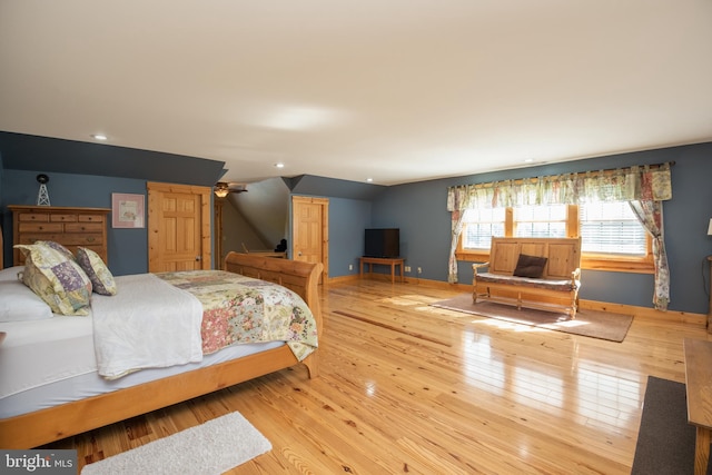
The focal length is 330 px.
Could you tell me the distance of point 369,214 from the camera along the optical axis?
8.37 meters

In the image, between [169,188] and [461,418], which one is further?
[169,188]

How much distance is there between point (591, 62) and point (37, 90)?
159 inches

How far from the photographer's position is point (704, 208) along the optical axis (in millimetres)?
4148

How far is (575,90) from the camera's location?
2.57 m

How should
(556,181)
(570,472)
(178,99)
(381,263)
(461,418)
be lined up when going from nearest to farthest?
(570,472)
(461,418)
(178,99)
(556,181)
(381,263)

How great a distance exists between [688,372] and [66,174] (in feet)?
22.4

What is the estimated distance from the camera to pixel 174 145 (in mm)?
4191

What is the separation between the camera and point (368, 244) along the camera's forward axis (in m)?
7.86

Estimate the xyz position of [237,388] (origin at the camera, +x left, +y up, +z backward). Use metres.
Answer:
(0.92, -1.18, -2.54)

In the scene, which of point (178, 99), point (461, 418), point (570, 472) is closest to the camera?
point (570, 472)

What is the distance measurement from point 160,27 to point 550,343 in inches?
169

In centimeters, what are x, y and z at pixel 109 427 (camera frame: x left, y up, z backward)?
(153, -118, -202)

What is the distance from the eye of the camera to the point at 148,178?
5.18 meters

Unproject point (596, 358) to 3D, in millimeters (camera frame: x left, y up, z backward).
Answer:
(-2303, -1159, -3115)

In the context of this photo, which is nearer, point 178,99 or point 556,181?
point 178,99

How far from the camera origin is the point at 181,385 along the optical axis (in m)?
2.05

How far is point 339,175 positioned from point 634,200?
4.64 metres

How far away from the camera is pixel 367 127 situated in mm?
3475

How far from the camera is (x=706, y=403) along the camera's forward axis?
1.56 metres

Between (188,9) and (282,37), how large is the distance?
0.48 m

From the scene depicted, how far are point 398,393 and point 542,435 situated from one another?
37.0 inches

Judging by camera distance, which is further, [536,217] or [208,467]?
[536,217]
